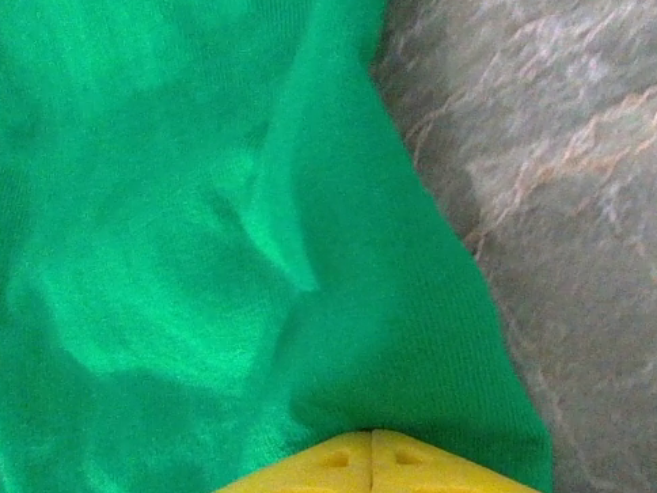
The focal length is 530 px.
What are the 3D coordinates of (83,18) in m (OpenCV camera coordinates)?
(-0.052, -0.048, 0.118)

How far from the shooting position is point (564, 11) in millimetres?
80

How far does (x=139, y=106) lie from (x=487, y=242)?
76 mm

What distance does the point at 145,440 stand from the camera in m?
0.113

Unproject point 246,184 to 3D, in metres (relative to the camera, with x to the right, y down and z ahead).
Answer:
(-0.015, -0.012, 0.103)

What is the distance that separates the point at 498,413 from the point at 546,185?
3.7 cm

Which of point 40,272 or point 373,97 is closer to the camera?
point 373,97

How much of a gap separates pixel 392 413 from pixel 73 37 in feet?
0.338

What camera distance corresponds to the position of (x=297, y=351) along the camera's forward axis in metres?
0.094

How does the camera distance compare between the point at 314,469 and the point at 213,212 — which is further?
the point at 213,212

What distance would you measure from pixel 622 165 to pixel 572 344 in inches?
1.13

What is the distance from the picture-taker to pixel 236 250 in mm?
103

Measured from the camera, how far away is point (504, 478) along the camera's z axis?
6.9 cm

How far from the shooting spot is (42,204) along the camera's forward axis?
0.406 ft

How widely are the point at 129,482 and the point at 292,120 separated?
8.3 centimetres

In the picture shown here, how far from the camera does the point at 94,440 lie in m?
0.119

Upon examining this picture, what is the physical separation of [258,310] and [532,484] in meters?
0.056

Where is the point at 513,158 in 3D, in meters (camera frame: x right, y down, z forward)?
(0.030, -0.014, 0.084)

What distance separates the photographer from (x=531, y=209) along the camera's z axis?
0.083 meters

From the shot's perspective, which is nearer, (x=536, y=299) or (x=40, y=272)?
(x=536, y=299)

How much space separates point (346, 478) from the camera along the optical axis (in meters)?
0.072
